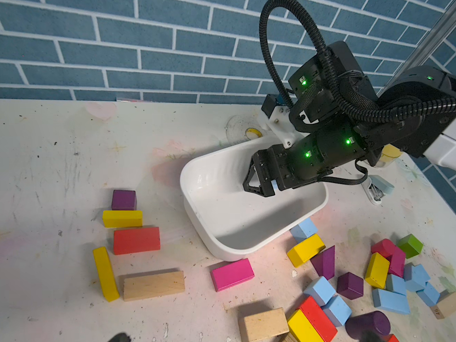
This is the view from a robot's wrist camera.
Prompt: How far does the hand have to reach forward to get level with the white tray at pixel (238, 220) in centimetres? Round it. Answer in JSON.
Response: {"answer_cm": 28}

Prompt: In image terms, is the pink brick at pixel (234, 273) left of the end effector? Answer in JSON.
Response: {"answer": true}

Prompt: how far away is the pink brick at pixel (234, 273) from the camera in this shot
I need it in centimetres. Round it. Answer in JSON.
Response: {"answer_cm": 34}

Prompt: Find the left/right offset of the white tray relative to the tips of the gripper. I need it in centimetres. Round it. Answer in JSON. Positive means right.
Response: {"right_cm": -1}

